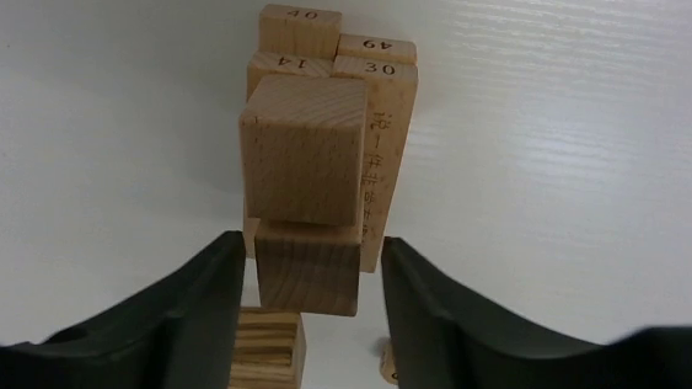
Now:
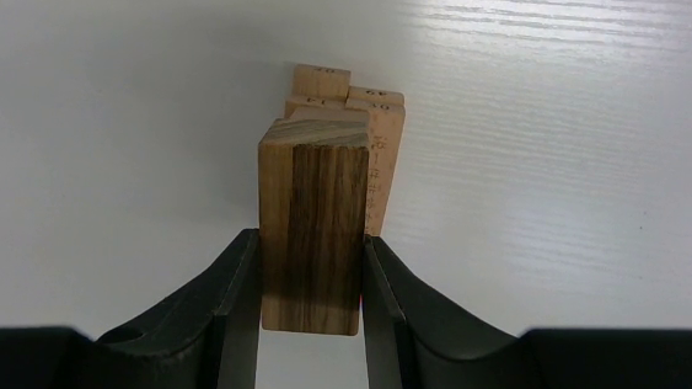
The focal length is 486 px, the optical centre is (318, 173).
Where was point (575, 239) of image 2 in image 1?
[632, 222]
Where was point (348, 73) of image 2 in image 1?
[338, 16]
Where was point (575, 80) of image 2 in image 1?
[663, 19]
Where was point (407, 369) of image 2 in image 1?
on the gripper
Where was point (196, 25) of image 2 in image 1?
out of view
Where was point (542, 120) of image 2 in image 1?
[607, 75]
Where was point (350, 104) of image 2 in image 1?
[340, 66]
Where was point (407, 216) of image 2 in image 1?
[419, 196]
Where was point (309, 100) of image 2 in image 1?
[281, 61]
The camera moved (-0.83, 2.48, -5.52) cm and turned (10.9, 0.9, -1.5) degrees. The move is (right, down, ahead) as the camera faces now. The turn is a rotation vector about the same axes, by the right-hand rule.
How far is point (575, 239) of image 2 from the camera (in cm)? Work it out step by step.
In image 1: (632, 222)
Lens distortion: small
Without the rotation = (632, 222) rotated by (-10.9, -0.9, 1.5) degrees = (631, 326)
Parallax in y = 326 - 239 = 87 px
Pixels from centre = 326 - 173 = 153 px
Depth = (focal length · move down - pixels from centre · move ahead) / parallax = (486 · 2.48 - 153 · (-5.52)) / 87 = (1205.28 - (-844.56)) / 87 = 2049.84 / 87 = 23.6 cm
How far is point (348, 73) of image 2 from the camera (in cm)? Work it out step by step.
In image 1: (338, 16)
Lens distortion: small
Without the rotation = (338, 16) rotated by (-10.9, -0.9, 1.5) degrees = (332, 114)
Parallax in y = 114 - 73 = 41 px
Pixels from centre = 114 - 173 = -59 px
Depth = (focal length · move down - pixels from centre · move ahead) / parallax = (486 · 2.48 - (-59) · (-5.52)) / 41 = (1205.28 - 325.68) / 41 = 879.6 / 41 = 21.5 cm
